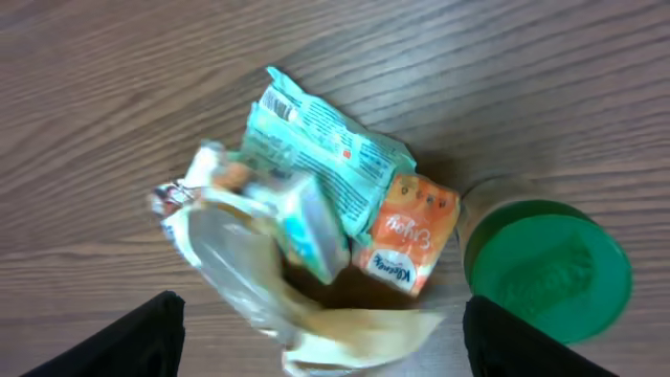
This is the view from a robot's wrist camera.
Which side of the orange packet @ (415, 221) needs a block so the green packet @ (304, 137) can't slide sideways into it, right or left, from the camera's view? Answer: left
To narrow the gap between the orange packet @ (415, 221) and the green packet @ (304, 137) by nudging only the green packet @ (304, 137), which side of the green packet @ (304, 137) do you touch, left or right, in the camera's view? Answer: left
